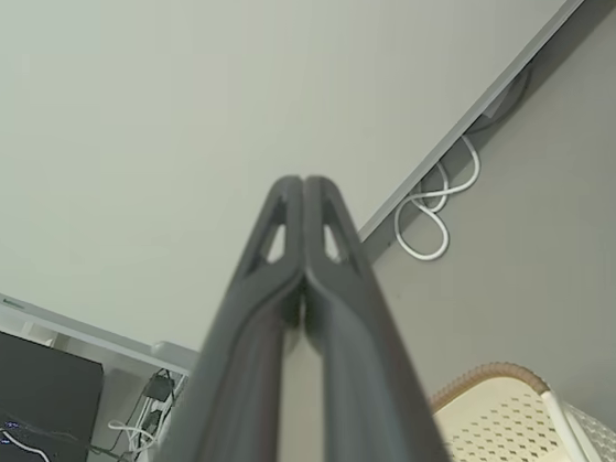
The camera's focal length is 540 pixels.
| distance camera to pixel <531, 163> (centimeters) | 73 |
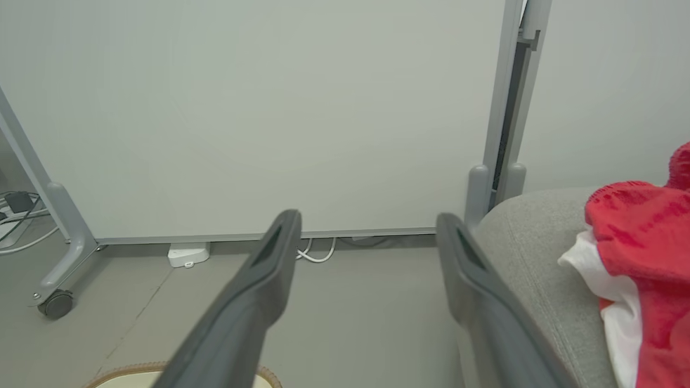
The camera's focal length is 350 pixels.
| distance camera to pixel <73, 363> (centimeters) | 67 |
